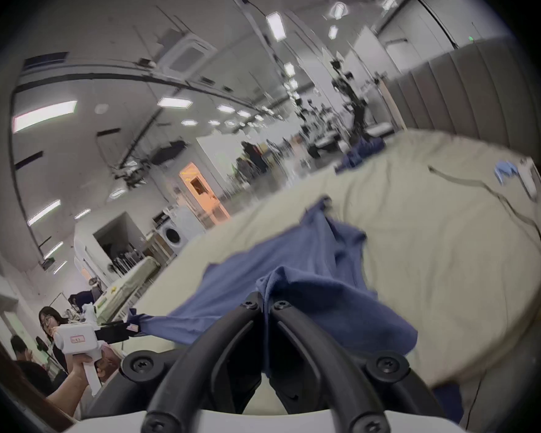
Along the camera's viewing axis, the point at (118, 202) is 221.1in out.
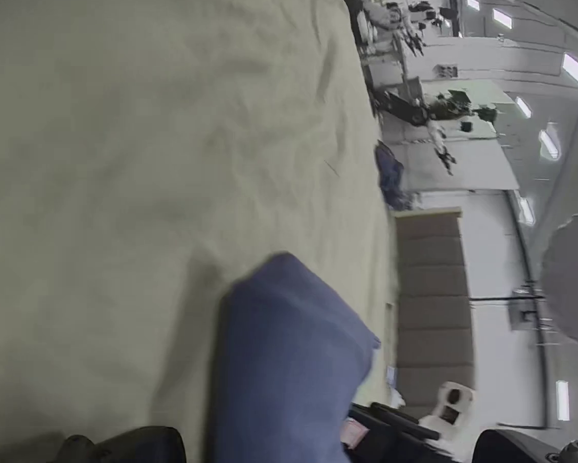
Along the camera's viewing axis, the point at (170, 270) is 4.0in out.
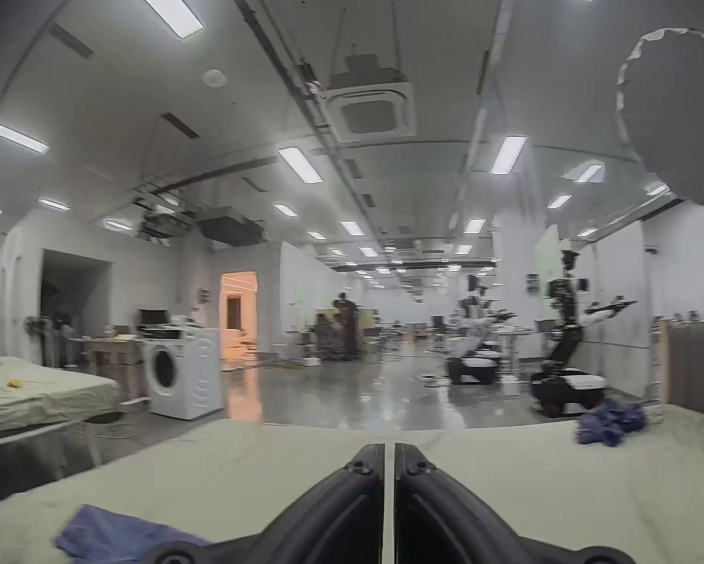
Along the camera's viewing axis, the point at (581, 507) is 13.7in out.
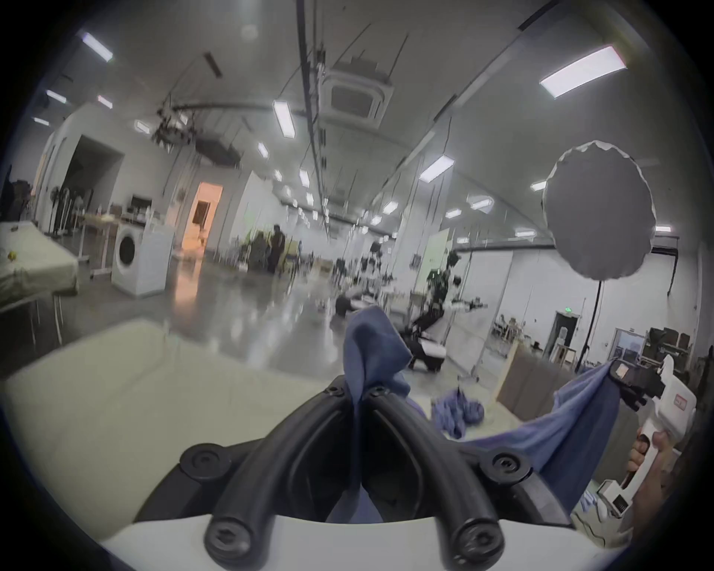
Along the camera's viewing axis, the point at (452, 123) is 161.7in out.
